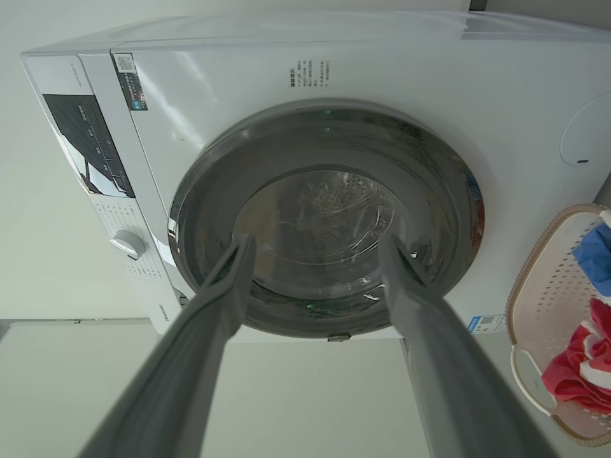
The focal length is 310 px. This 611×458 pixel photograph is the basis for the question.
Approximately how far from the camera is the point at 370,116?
14.14 inches

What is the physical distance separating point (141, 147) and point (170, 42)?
0.144 meters

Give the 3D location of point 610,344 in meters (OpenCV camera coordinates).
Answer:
(0.426, 0.162, 0.415)

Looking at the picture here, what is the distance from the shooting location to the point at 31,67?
377 mm

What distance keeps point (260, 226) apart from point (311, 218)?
8.9 centimetres

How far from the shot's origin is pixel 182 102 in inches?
15.28

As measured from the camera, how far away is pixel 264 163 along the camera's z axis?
1.333ft

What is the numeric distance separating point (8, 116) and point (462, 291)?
4.350ft

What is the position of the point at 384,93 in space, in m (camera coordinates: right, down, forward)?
(0.097, -0.169, 0.385)

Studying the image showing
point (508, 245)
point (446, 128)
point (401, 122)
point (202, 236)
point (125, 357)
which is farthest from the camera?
point (125, 357)

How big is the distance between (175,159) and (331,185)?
0.236 m

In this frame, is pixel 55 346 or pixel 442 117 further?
pixel 55 346

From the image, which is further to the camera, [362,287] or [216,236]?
[362,287]

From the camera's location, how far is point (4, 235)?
3.829ft

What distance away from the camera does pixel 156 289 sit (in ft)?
2.057

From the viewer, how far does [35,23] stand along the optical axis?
79.6 centimetres

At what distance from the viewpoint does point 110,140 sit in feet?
1.406

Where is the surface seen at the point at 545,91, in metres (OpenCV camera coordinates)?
(0.310, -0.178, 0.389)

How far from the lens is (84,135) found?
432 millimetres

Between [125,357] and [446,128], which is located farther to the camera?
[125,357]

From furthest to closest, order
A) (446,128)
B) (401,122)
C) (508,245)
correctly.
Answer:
(508,245) > (446,128) > (401,122)

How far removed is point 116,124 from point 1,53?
79.0 centimetres

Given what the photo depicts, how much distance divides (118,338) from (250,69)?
135.8 centimetres
